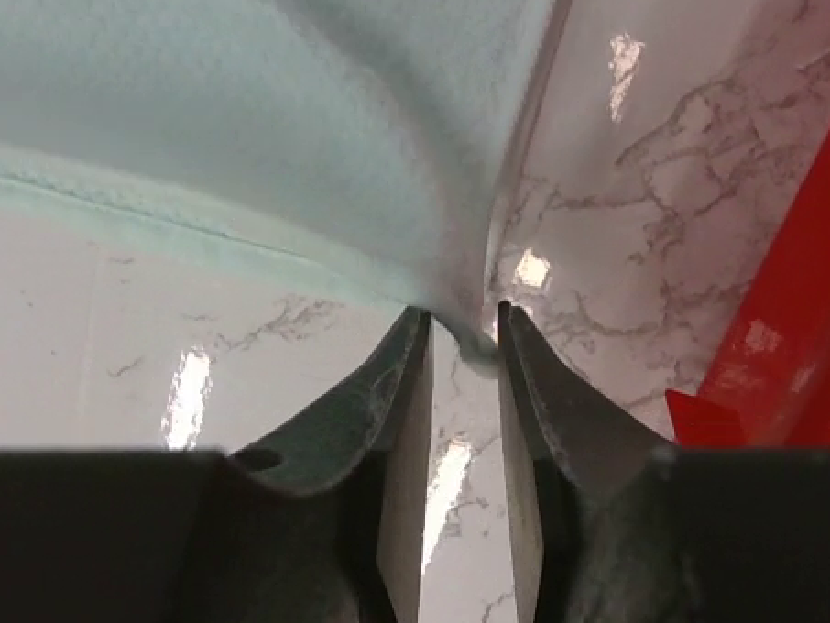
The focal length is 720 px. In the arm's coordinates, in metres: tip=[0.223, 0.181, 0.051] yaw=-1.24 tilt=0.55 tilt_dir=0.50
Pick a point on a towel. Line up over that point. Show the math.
Towel: at (226, 21)
Where the gripper would land: (480, 250)
Offset right in the image ≈ -0.059 m
Offset up in the image ≈ 0.058 m
Image right, in the arm's axes = (cos(yaw), sin(yaw)) = (cos(-1.24), sin(-1.24)) = (0.325, -0.946)
Image up, in the arm's axes = (-sin(yaw), cos(yaw)) = (0.946, 0.325)
Move = offset right * image right + offset up * image up = -0.059 * (0.325, -0.946) + 0.058 * (0.946, 0.325) = (0.036, 0.075) m
New position = tip + move = (0.223, 0.181) + (0.036, 0.075) = (0.259, 0.256) m
Distance to move = sqrt(0.036^2 + 0.075^2) = 0.083 m
Lined up already (within 0.02 m)? 0.083 >= 0.02, so no
